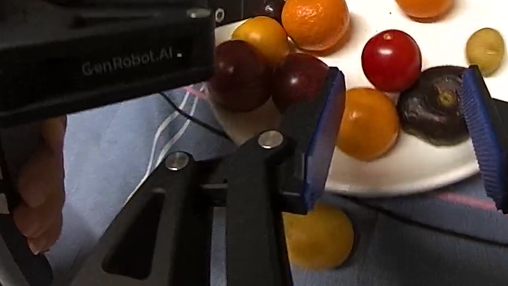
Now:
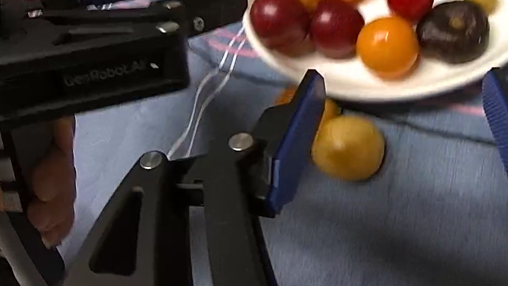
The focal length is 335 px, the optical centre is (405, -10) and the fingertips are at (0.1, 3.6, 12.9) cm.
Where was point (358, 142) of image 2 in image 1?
[322, 237]
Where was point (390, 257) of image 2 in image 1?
out of view
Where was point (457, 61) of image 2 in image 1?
[444, 144]
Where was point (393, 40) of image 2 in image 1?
[370, 116]
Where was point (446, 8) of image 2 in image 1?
[436, 76]
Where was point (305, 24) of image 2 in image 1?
[267, 83]
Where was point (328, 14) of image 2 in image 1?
[295, 77]
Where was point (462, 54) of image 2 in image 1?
[450, 137]
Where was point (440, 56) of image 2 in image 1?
[424, 137]
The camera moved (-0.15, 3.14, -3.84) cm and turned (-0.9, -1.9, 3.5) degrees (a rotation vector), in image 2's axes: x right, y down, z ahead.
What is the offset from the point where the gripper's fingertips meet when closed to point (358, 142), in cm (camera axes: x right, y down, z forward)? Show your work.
Match in image 1: (322, 237)
Lens distortion: too large to triangulate
Estimated depth ≈ 15.4 cm
Right of the camera ≈ -2.4 cm
Down from the camera ≈ 7.5 cm
From the fingertips = (right, down, depth) - fingertips = (-2.4, 7.5, 15.4) - (0.1, 3.6, 12.9) = (-2.5, 3.9, 2.5) cm
Would the fingertips close on that exact spot? no
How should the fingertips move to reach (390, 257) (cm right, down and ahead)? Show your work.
Match in image 1: out of view, so can't triangulate
Estimated depth ≈ 12.7 cm
Right of the camera ≈ -0.8 cm
Down from the camera ≈ 13.2 cm
From the fingertips = (right, down, depth) - fingertips = (-0.8, 13.2, 12.7) - (0.1, 3.6, 12.9) = (-0.9, 9.6, -0.2) cm
Would the fingertips close on that exact spot? no
